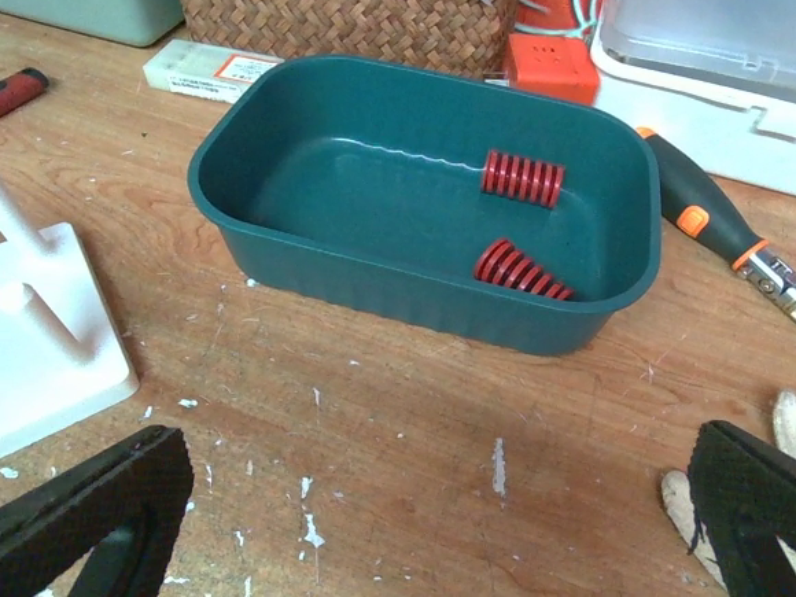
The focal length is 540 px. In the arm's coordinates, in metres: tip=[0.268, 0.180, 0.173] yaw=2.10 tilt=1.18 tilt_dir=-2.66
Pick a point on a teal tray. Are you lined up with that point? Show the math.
Teal tray: pixel (412, 283)
Going straight down, the gripper lands: below the picture
Error right in the picture ≈ -0.003 m
Error up in the picture ≈ 0.125 m
Picture right, in the arm's axes = (cos(yaw), sin(yaw)) = (cos(2.10), sin(2.10)) = (-0.505, 0.863)
Picture up, in the arm's axes = (-sin(yaw), cos(yaw)) = (-0.863, -0.505)
Move = error right × picture right + error up × picture up = -0.003 × (-0.505, 0.863) + 0.125 × (-0.863, -0.505) = (-0.106, -0.066) m
Target = tip + move = (0.268, 0.180) + (-0.106, -0.066) = (0.162, 0.114) m
Length of the move = √((-0.106)² + (-0.066)²) = 0.125 m
Lined up (within 0.02 m)? 0.125 ≥ 0.02, so no
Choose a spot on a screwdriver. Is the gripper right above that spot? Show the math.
Screwdriver: pixel (726, 235)
Going straight down, the gripper lands: below the picture
Error right in the picture ≈ 0.195 m
Error up in the picture ≈ 0.199 m
Picture right, in the arm's axes = (cos(yaw), sin(yaw)) = (cos(2.10), sin(2.10)) = (-0.505, 0.863)
Picture up, in the arm's axes = (-sin(yaw), cos(yaw)) = (-0.863, -0.505)
Move = error right × picture right + error up × picture up = 0.195 × (-0.505, 0.863) + 0.199 × (-0.863, -0.505) = (-0.270, 0.068) m
Target = tip + move = (0.268, 0.180) + (-0.270, 0.068) = (-0.002, 0.248) m
Length of the move = √((-0.270)² + 0.068²) = 0.278 m
Lined up (within 0.02 m)? 0.278 ≥ 0.02, so no
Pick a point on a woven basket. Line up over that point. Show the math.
Woven basket: pixel (343, 0)
Going straight down, the gripper lands: below the picture
Error right in the picture ≈ -0.063 m
Error up in the picture ≈ 0.359 m
Picture right, in the arm's axes = (cos(yaw), sin(yaw)) = (cos(2.10), sin(2.10)) = (-0.505, 0.863)
Picture up, in the arm's axes = (-sin(yaw), cos(yaw)) = (-0.863, -0.505)
Move = error right × picture right + error up × picture up = -0.063 × (-0.505, 0.863) + 0.359 × (-0.863, -0.505) = (-0.278, -0.236) m
Target = tip + move = (0.268, 0.180) + (-0.278, -0.236) = (-0.010, -0.056) m
Length of the move = √((-0.278)² + (-0.236)²) = 0.365 m
Already lined up (within 0.02 m)? 0.365 ≥ 0.02, so no
